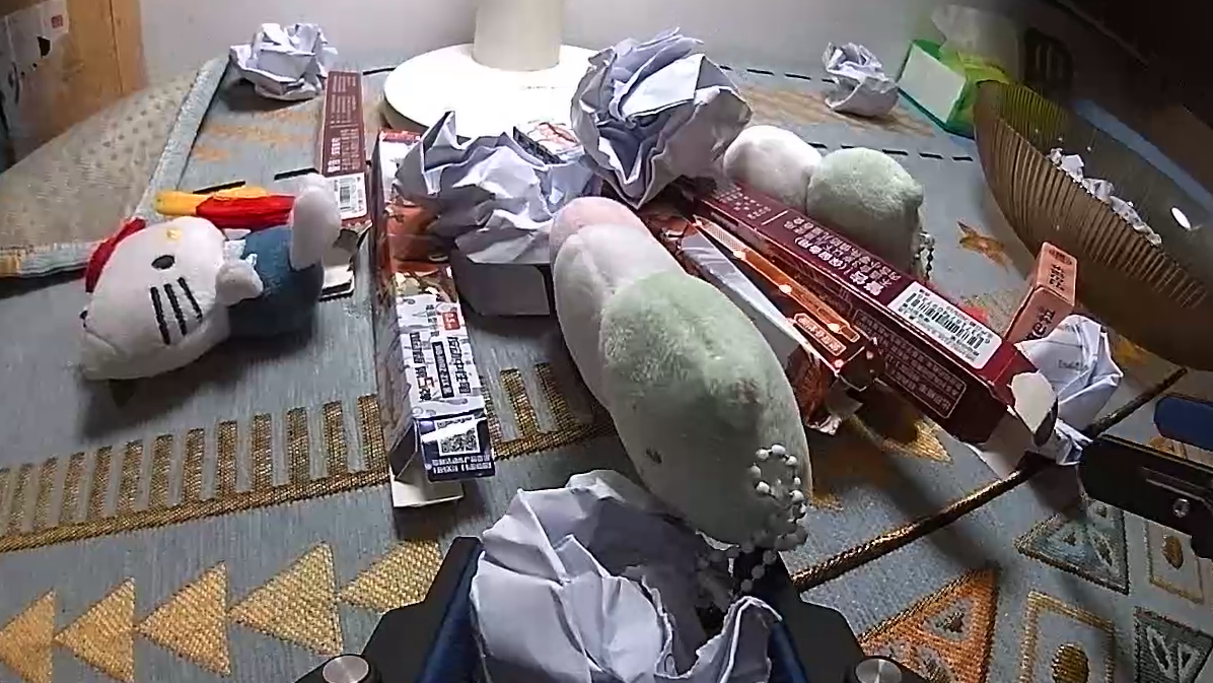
The long dark red box at (878, 293) stays put; if you carried the pastel plush at (686, 343) there, would you move it right or left across the image? Answer: right
Which way must the white cat plush at (179, 293) move to be centred horizontally in the photo, right or left? Answer: right
Considering only width, is the pastel plush at (686, 343) narrow enough to pass between fingers opened to 0.6 inches? True or false? Answer: False.
With the camera as the reference point, is the pastel plush at (686, 343) closer or farther than the long dark red box at (878, 293)? Answer: closer
